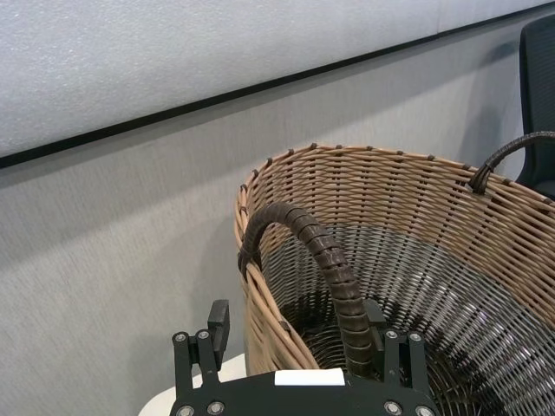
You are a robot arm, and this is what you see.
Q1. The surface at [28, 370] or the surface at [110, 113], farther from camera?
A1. The surface at [28, 370].

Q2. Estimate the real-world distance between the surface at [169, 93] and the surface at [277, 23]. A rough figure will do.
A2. 187 millimeters.

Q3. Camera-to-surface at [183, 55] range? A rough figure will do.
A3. 422 millimeters.

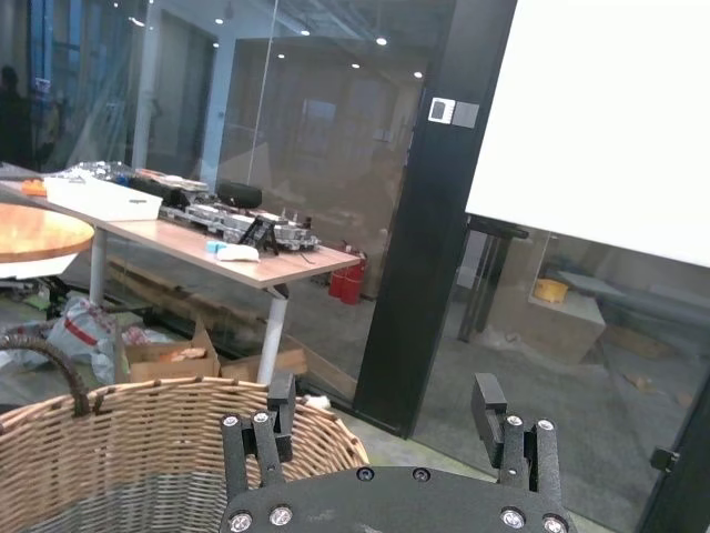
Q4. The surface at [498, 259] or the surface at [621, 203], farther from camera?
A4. The surface at [498, 259].

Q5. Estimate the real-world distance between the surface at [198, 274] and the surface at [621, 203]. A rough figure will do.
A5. 2108 millimeters.

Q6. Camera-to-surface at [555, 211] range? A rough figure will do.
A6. 1551 millimeters.

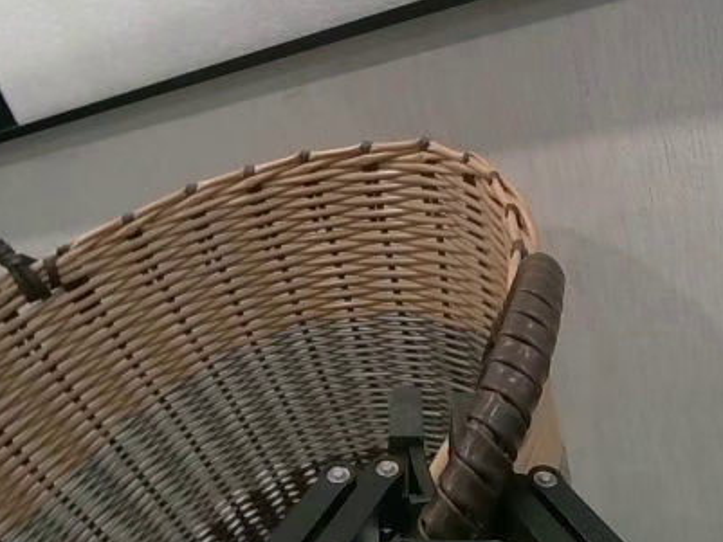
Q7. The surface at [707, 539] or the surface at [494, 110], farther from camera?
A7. The surface at [707, 539].

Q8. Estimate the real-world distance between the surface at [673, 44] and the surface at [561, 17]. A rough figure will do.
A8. 76 millimeters.

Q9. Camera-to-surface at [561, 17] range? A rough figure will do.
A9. 472 millimeters.

